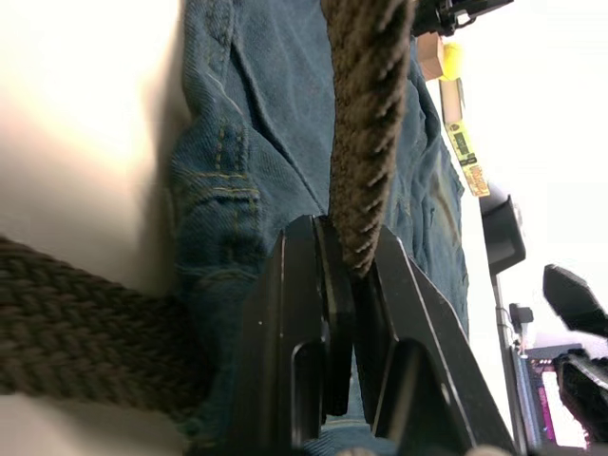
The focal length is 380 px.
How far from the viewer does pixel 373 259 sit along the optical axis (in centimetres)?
6.9

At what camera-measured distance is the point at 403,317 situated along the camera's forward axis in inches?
2.35

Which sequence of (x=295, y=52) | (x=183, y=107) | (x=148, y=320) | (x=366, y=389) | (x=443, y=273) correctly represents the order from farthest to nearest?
(x=443, y=273)
(x=295, y=52)
(x=183, y=107)
(x=148, y=320)
(x=366, y=389)

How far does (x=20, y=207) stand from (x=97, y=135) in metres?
0.03

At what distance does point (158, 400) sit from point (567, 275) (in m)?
0.30

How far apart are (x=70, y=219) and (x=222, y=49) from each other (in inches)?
3.31

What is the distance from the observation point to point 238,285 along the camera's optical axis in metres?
0.10

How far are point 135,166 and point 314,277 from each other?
0.06m

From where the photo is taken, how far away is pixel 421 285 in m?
0.07

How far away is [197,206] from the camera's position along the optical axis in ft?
0.34

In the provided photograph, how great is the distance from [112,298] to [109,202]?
24 millimetres

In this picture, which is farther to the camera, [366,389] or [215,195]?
[215,195]

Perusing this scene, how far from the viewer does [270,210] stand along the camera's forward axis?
13.1 cm

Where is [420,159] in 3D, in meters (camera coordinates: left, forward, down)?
(-0.126, 0.391, -0.072)

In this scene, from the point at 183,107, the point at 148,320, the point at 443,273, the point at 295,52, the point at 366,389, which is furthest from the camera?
the point at 443,273

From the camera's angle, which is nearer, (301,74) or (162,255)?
(162,255)

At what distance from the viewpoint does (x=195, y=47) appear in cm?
12.5

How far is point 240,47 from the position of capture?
0.473 feet

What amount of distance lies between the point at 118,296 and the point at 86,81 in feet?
0.18

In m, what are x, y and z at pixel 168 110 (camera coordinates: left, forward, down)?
(0.040, 0.112, -0.035)

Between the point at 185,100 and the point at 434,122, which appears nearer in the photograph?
the point at 185,100

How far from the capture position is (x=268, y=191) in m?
0.13

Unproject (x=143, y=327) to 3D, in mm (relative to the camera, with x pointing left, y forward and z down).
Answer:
(37, 88, 24)
